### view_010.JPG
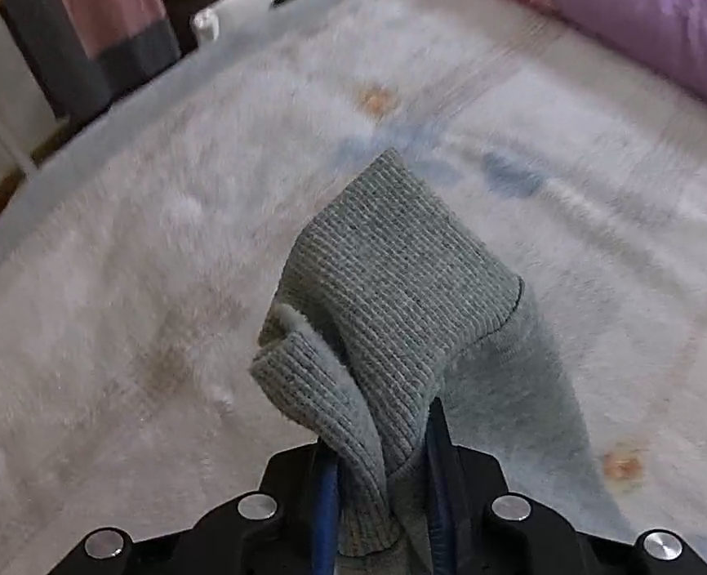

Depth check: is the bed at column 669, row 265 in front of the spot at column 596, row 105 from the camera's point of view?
Yes
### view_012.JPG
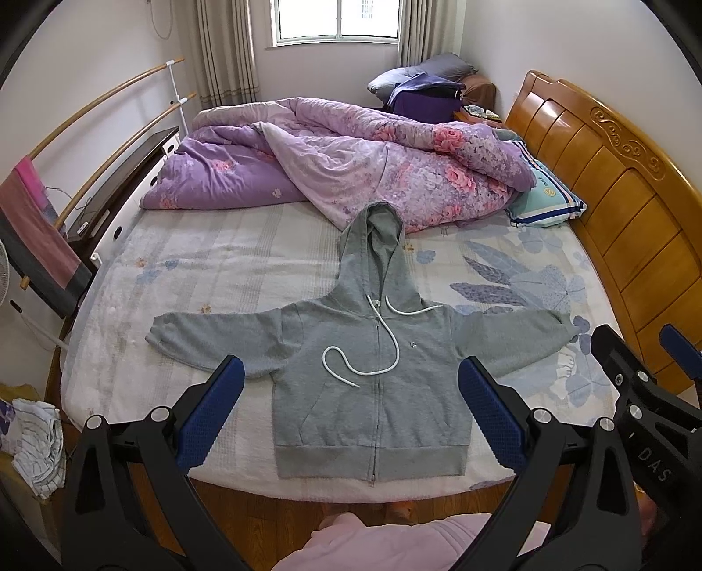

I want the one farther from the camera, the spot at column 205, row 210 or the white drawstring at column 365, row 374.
The spot at column 205, row 210
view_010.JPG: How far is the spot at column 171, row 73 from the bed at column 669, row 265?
Approximately 22.7in
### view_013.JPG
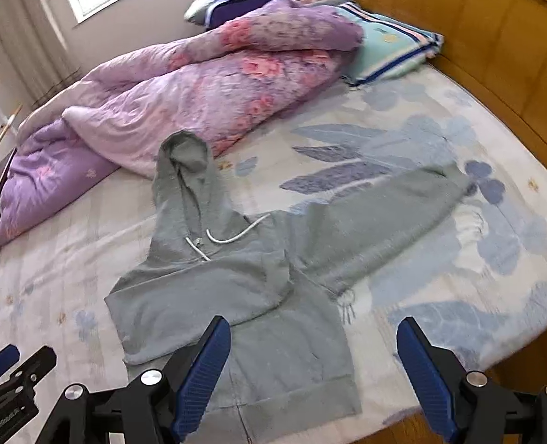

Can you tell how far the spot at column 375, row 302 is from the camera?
Approximately 19.4in
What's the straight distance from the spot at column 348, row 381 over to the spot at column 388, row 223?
Approximately 12.8in
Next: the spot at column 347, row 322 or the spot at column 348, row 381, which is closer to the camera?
The spot at column 348, row 381
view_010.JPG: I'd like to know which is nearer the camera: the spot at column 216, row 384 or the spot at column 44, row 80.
The spot at column 216, row 384
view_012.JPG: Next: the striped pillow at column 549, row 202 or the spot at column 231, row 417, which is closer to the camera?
The spot at column 231, row 417
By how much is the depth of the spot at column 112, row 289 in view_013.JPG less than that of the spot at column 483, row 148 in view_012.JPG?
5.0in
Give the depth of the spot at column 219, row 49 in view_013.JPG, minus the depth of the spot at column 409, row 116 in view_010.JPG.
13.1in
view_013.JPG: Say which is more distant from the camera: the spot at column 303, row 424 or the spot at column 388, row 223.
The spot at column 388, row 223
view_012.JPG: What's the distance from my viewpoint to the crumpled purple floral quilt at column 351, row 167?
Approximately 34.0in
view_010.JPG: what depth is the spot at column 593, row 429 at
Approximately 11.5in
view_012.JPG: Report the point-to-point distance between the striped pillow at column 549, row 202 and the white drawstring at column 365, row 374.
Approximately 39.6in
